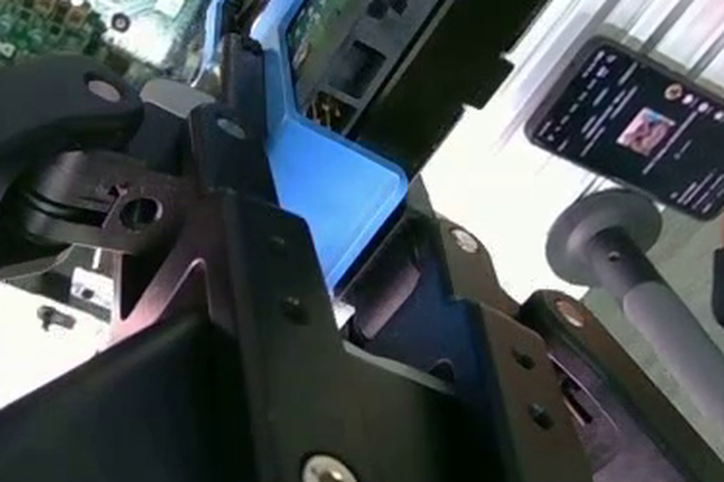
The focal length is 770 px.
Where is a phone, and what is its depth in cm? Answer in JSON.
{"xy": [620, 114], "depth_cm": 48.2}
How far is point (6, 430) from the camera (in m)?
0.064
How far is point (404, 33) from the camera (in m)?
0.128
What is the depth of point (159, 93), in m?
0.126
